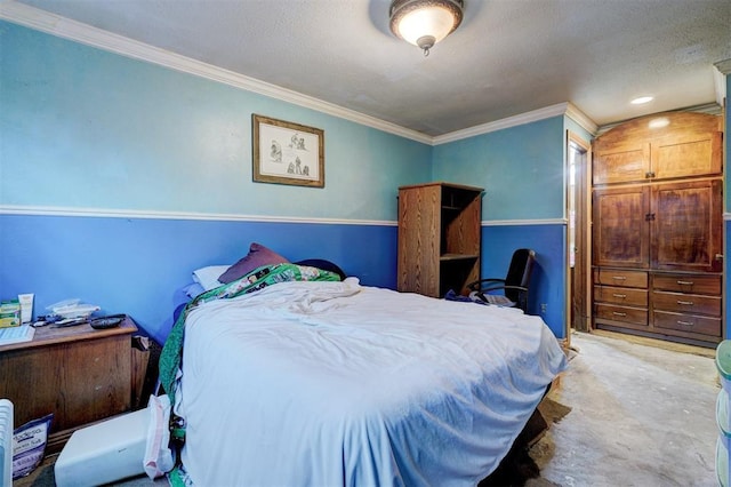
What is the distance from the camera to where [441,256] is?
352 cm

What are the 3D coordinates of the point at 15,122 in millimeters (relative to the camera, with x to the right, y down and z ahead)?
(-1976, -680, 1864)

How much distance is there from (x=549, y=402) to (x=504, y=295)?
1.43 m

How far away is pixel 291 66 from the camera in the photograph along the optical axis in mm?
2512

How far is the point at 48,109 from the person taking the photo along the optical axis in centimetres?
195

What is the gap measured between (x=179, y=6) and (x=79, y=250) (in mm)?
1561

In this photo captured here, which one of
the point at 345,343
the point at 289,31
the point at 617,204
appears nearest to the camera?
the point at 345,343

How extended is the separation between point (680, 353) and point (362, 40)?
409cm

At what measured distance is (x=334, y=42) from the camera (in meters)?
2.19

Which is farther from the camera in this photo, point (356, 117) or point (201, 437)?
point (356, 117)

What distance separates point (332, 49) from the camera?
2270mm

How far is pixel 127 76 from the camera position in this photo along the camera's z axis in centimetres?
219

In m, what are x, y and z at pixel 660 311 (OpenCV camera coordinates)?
(3.17, 0.73, 3.54)

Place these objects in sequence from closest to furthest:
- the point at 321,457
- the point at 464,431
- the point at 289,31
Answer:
the point at 321,457 → the point at 464,431 → the point at 289,31

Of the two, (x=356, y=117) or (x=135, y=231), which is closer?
(x=135, y=231)

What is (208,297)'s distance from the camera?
6.59ft

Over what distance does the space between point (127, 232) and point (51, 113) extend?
0.79 m

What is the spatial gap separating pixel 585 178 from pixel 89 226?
4.75m

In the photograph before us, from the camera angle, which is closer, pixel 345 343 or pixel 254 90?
pixel 345 343

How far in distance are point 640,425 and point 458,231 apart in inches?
96.1

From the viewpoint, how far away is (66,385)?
1.71 metres

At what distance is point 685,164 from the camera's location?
3369mm

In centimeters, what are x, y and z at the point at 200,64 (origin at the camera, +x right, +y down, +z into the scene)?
(-122, -132, 245)
